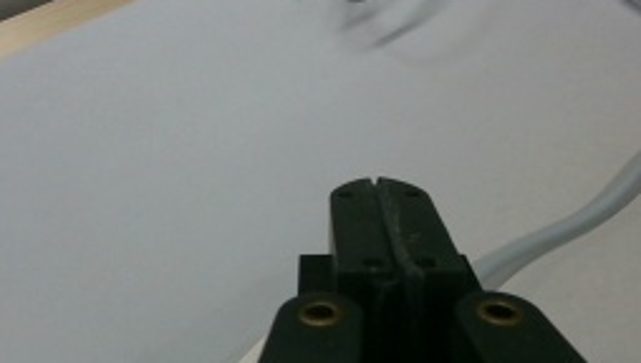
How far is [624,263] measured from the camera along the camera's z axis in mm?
224

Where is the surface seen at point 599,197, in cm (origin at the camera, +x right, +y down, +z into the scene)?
(12.7, 0.7, 24.6)

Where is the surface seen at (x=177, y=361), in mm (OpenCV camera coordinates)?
(-56, 71, 216)

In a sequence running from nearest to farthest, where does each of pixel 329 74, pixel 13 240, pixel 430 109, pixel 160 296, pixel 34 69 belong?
pixel 160 296 → pixel 13 240 → pixel 430 109 → pixel 329 74 → pixel 34 69

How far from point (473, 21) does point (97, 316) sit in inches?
11.05

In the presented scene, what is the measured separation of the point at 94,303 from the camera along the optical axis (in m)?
0.238

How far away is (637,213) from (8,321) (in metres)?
0.279

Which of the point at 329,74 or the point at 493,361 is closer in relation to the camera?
the point at 493,361

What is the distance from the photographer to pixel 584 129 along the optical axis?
0.914ft

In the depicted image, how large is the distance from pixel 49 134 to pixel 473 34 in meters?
0.263

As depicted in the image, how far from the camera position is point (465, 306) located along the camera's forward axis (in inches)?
2.89

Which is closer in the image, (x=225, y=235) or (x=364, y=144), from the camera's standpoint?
(x=225, y=235)

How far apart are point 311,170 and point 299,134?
0.093ft

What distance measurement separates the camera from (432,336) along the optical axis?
7.9 cm

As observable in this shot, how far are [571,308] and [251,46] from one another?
0.248m

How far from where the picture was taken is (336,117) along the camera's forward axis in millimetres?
305

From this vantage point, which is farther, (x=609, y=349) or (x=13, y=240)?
(x=13, y=240)

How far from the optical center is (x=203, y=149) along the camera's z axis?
29.8 cm

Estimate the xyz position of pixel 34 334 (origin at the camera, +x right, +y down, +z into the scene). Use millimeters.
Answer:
(-120, 64, 230)

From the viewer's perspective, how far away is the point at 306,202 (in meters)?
0.265

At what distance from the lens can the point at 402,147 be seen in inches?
11.17

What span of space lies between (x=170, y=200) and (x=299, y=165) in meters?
0.067

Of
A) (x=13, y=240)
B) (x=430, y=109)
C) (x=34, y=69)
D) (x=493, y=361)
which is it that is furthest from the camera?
(x=34, y=69)
